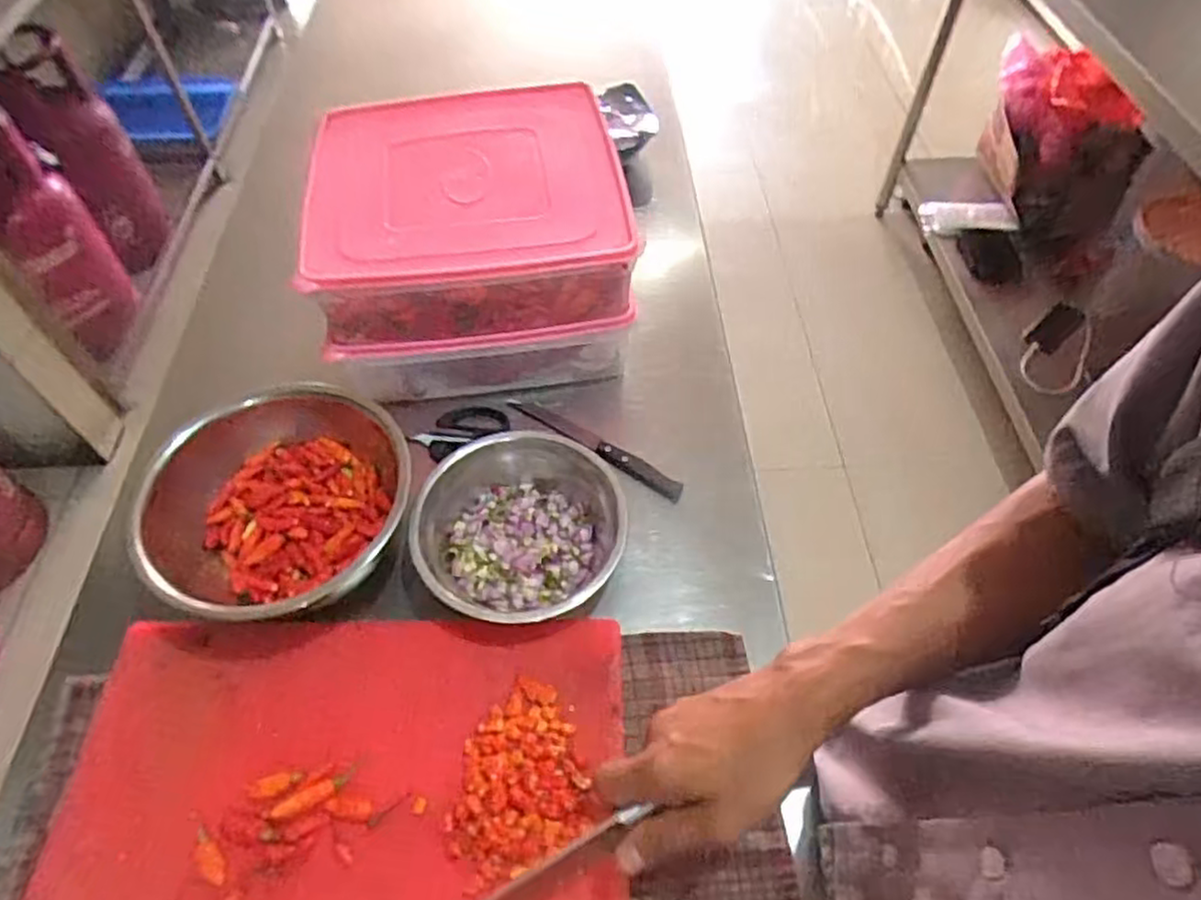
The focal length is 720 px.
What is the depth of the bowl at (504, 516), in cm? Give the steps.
Edge pixels: (408, 527), (627, 527)
True size parallel to the image plane ~ 18.4 cm
Size in the image = 627 - 408 = 219 px
Depth = focal length * true size / size in the image = 720 * 18.4 / 219 = 60.5 cm
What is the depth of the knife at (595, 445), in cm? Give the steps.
Edge pixels: (515, 400), (681, 497)
True size parallel to the image plane ~ 18.3 cm
Size in the image = sqrt((681 - 515)**2 + (497 - 400)**2) = 192 px
Depth = focal length * true size / size in the image = 720 * 18.3 / 192 = 68.6 cm
